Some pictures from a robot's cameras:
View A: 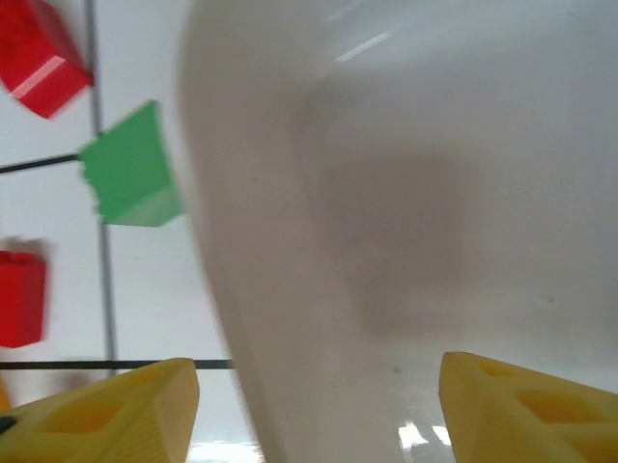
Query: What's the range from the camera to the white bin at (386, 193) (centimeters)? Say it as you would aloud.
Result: Fifteen centimetres.
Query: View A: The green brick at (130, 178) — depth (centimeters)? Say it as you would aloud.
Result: Fourteen centimetres.
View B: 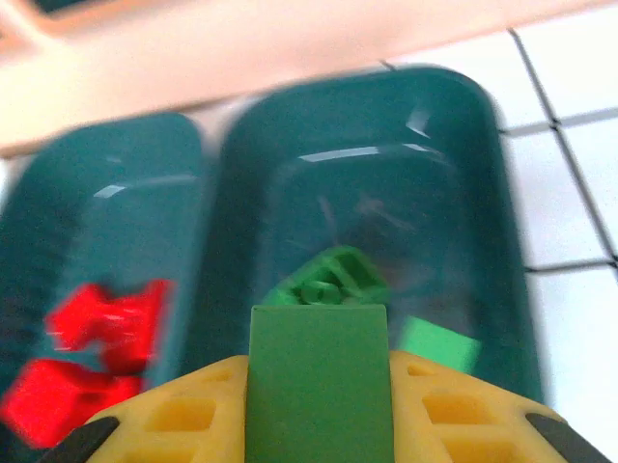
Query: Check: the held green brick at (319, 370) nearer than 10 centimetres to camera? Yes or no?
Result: Yes.
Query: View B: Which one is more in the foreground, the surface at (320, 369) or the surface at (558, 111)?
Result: The surface at (320, 369).
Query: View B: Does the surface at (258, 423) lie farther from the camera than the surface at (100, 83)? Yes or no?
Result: No.
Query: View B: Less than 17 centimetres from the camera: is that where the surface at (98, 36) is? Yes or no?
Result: No.
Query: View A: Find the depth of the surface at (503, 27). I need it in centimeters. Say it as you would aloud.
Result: Fourteen centimetres.
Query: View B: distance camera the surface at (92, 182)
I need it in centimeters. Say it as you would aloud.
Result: Thirty-two centimetres.
